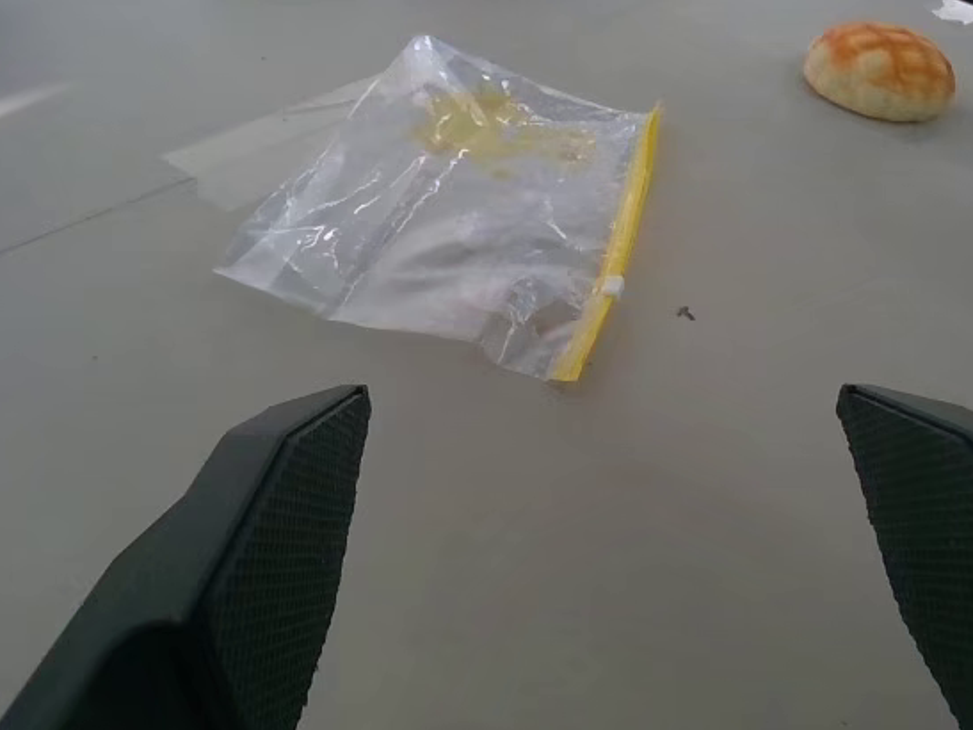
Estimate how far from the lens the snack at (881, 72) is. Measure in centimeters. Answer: Its depth is about 42.4 cm.
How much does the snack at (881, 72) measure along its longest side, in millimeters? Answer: around 90 mm
